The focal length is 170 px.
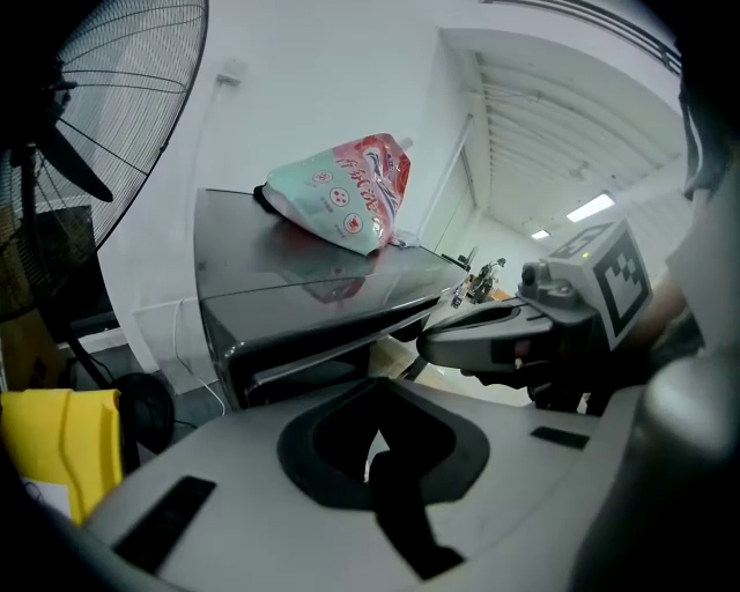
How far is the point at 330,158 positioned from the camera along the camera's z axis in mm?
187

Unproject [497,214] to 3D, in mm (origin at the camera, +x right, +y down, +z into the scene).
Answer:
(3802, -2404, 4367)

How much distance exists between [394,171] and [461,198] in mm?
3902

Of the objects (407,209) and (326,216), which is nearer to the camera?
(326,216)

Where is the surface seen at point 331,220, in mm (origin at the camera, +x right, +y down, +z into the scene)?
(-45, -79, 178)

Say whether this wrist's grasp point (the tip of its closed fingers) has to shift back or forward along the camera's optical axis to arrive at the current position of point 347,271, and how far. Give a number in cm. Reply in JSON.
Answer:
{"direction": "forward", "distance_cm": 4.7}

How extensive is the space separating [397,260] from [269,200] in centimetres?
19.5

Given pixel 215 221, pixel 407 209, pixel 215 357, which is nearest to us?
pixel 215 357

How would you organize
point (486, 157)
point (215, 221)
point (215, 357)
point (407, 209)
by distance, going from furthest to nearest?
point (486, 157)
point (407, 209)
point (215, 221)
point (215, 357)

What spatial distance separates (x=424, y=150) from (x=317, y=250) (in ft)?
5.435

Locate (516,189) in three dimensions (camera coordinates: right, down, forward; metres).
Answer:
(2.943, -2.144, 2.647)

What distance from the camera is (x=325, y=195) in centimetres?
16.7

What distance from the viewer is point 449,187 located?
247.3 centimetres

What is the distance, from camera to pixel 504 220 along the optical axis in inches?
169.57

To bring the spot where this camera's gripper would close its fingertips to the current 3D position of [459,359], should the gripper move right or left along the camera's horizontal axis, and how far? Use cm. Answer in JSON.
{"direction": "right", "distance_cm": 5.7}

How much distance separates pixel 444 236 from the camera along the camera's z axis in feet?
12.112

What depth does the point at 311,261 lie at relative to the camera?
14.9 cm

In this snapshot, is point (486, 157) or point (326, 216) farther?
point (486, 157)

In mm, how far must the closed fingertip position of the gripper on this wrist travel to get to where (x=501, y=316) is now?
123

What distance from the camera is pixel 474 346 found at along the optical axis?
109 mm

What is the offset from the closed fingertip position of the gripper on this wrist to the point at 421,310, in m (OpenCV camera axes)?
(0.039, -0.037, 0.055)

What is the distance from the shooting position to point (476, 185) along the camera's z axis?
10.716ft

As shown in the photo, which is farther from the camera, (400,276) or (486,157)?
(486,157)

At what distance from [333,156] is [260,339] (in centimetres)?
23.5

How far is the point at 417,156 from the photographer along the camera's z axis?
1.204m

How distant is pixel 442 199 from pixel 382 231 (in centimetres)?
292.1

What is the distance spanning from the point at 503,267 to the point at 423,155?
4706 mm
